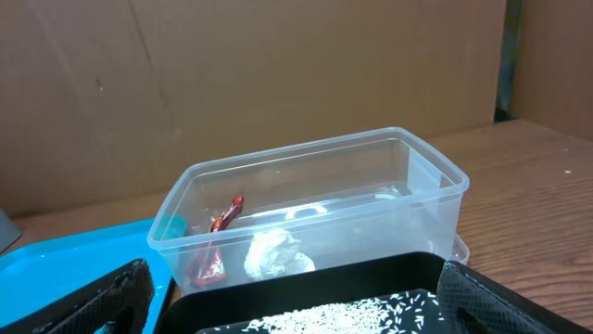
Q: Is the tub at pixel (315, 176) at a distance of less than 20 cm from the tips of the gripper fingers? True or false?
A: False
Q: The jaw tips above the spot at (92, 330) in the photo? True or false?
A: True.
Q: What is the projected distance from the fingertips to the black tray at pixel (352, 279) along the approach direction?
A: 15.1 cm forward.
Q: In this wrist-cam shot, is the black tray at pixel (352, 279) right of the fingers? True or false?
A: True
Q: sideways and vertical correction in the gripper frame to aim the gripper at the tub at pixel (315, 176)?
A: 3.0 cm right; 13.4 cm down.
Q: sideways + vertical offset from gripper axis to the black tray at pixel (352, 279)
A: 5.7 cm right; 15.3 cm down.
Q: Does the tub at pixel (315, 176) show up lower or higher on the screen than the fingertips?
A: Higher.
